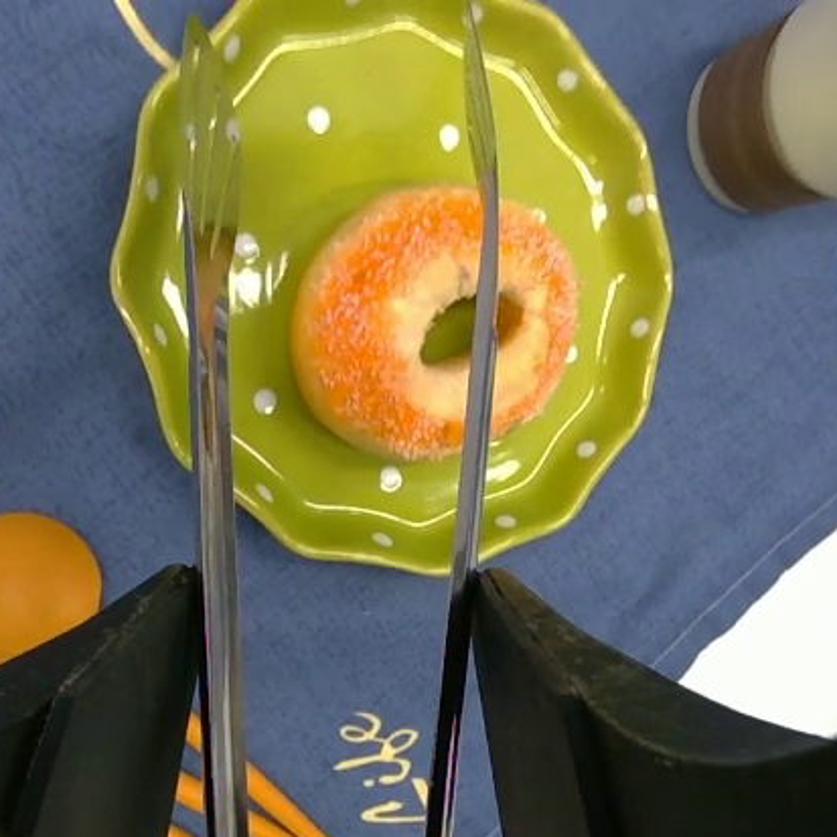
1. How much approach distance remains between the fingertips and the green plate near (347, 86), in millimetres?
181 mm.
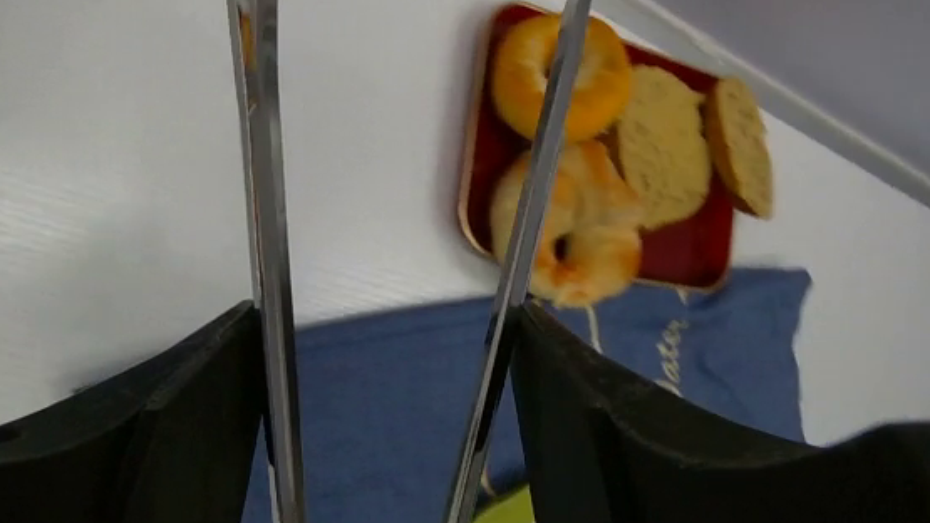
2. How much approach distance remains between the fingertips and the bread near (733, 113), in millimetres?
284 mm.
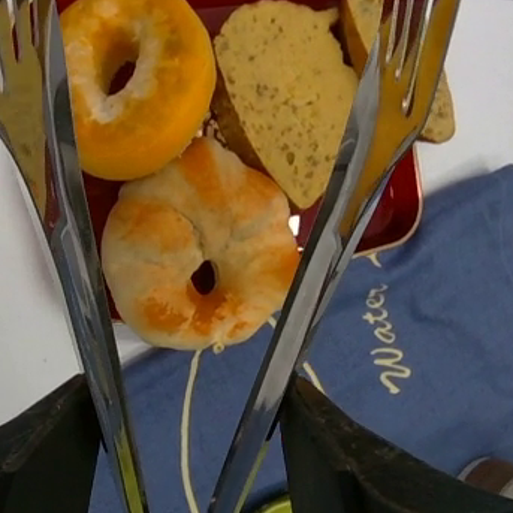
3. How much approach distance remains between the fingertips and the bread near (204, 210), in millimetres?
134 mm.
